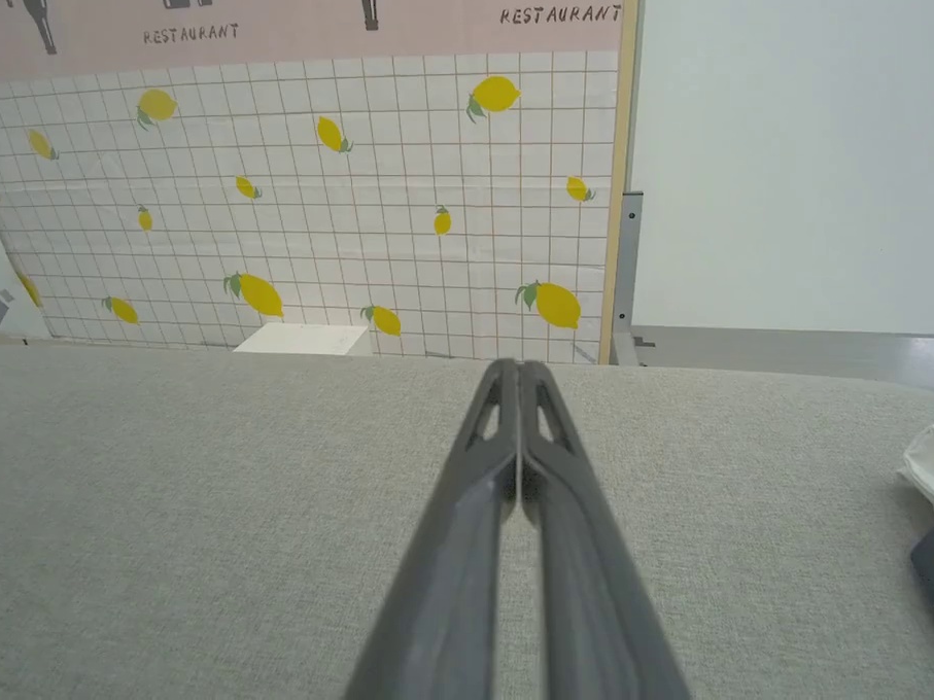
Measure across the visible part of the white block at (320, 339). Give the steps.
Actual size ≈ 24.4 cm
Endpoints: (250, 337), (371, 341)
Size in the image = √((371 − 250)² + (341 − 337)²) = 121 px
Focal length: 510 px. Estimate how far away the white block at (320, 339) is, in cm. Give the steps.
Distance from the camera = focal length × actual size ÷ size in the image = 510 × 24.4 ÷ 121 = 102.8 cm
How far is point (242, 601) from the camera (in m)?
0.238
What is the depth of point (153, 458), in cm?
33.2
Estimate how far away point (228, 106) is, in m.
0.868
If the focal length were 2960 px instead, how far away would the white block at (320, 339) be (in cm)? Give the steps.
Distance from the camera = focal length × actual size ÷ size in the image = 2960 × 24.4 ÷ 121 = 596.9 cm
